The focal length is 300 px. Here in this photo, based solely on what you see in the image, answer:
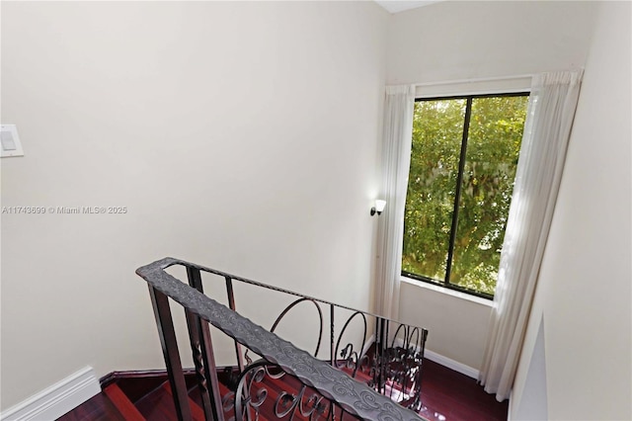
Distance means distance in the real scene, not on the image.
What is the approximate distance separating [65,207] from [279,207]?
1402 millimetres

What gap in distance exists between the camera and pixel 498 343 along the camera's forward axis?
369 cm

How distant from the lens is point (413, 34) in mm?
3613

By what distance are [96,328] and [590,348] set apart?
2.36 meters

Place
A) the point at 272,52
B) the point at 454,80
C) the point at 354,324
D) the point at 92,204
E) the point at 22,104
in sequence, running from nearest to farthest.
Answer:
the point at 22,104, the point at 92,204, the point at 272,52, the point at 454,80, the point at 354,324

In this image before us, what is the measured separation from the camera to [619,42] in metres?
1.71

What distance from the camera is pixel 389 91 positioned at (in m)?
3.85

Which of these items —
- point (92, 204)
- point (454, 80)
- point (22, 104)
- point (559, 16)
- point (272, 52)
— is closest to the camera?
point (22, 104)

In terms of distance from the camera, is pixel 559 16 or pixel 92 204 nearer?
pixel 92 204

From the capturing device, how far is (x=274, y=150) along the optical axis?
2.33 metres

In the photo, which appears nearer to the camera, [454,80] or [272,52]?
[272,52]

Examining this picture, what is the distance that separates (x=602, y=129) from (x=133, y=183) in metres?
2.69

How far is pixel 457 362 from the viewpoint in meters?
4.26

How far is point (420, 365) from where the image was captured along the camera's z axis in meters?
3.00

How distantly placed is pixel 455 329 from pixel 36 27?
4.90m

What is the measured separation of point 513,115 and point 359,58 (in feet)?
6.05

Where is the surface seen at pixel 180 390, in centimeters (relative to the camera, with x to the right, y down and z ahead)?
(-48, 63, 104)

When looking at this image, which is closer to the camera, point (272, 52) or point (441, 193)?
point (272, 52)

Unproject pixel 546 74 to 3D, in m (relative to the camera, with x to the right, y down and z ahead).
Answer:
(2.26, -1.33, 2.92)

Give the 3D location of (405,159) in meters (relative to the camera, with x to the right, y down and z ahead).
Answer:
(1.17, -0.66, 3.89)

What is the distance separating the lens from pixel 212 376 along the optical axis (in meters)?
0.89

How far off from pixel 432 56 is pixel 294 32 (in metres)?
2.00

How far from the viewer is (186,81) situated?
169cm
